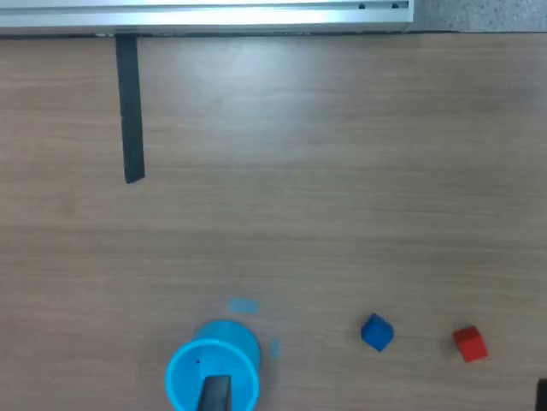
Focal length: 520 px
### what depth is the blue cube at (x=376, y=332) at
(in mm)
About 570mm.

### what depth is the black strip at
(in mm)
About 576mm.

### what depth is the red cube at (x=469, y=342) at
(in mm)
About 561mm.

### what depth is the blue bin at
(in mm)
About 622mm.

### Judging by the image, how wide do you think the blue cube at (x=376, y=332) is in mm?
About 33mm.

### How much is the width of the red cube at (x=469, y=342) in mm?
About 27mm.

